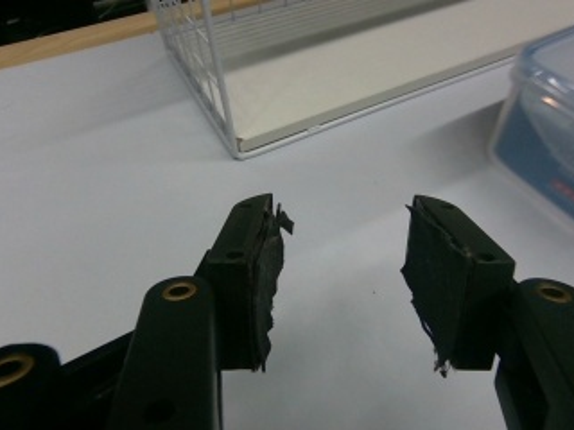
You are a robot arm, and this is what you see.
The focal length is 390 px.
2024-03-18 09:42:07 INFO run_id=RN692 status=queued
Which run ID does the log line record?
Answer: RN692
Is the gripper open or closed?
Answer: The gripper is open.
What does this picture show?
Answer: A black two-fingered gripper reaches over a white surface, with a white wire basket behind it and a clear and blue plastic container at the right.
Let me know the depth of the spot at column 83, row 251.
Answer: Roughly 215 mm
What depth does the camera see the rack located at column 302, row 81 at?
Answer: Roughly 282 mm
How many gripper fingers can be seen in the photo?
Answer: Two fingers
